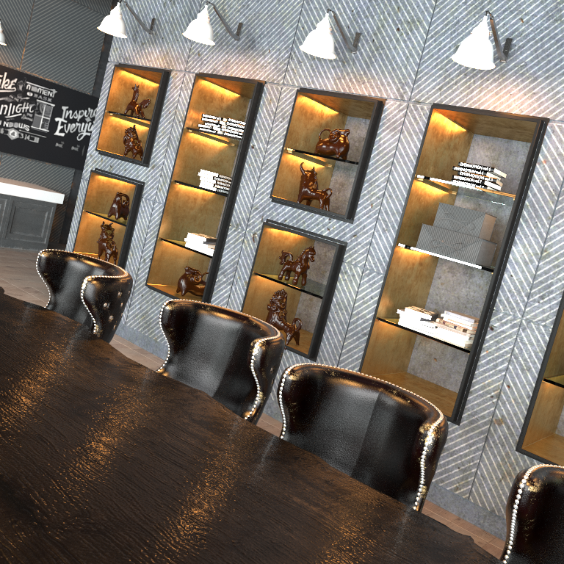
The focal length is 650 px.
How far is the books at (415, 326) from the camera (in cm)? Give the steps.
Endpoints: (398, 320), (436, 329)
Physical span ≈ 25.4 cm
Apparent span = √((436 − 398)² + (329 − 320)²) = 39 px
Depth = focal length × physical span ÷ apparent span = 650 × 25.4 ÷ 39 = 423.3 cm
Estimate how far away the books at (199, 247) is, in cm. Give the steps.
Endpoints: (185, 245), (213, 250)
Physical span ≈ 24.4 cm
Apparent span = √((213 − 185)² + (250 − 245)²) = 28 px
Depth = focal length × physical span ÷ apparent span = 650 × 24.4 ÷ 28 = 566.4 cm
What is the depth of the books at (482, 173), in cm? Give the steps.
Endpoints: (454, 166), (505, 175)
Physical span ≈ 32.8 cm
Apparent span = √((505 − 454)² + (175 − 166)²) = 52 px
Depth = focal length × physical span ÷ apparent span = 650 × 32.8 ÷ 52 = 410.0 cm
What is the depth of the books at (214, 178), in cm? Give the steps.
Endpoints: (198, 173), (230, 182)
Physical span ≈ 27.4 cm
Apparent span = √((230 − 198)² + (182 − 173)²) = 33 px
Depth = focal length × physical span ÷ apparent span = 650 × 27.4 ÷ 33 = 539.7 cm
